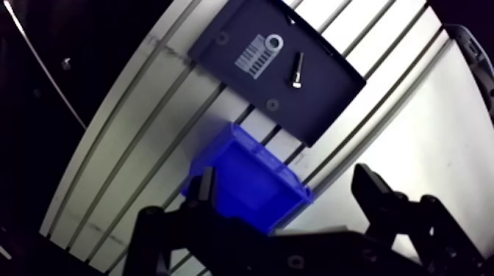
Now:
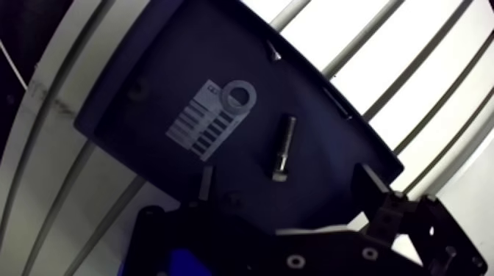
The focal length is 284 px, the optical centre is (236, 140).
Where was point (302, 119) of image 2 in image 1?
[306, 54]
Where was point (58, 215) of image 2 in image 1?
[150, 127]
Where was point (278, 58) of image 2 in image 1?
[293, 23]
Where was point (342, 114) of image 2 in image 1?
[327, 53]
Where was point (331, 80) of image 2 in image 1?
[321, 34]
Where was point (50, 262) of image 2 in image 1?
[130, 174]
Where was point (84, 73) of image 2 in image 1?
[187, 30]
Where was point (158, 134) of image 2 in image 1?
[230, 63]
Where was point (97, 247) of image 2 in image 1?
[175, 151]
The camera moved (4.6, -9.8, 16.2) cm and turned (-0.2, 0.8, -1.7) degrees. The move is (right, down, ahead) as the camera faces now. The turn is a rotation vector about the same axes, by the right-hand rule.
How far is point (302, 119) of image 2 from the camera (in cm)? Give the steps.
Match in image 1: (306, 54)
Lens distortion: too large to triangulate
Estimated depth ≈ 19.6 cm
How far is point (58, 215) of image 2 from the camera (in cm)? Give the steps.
Match in image 1: (150, 127)
Lens distortion: too large to triangulate
Estimated depth ≈ 23.0 cm
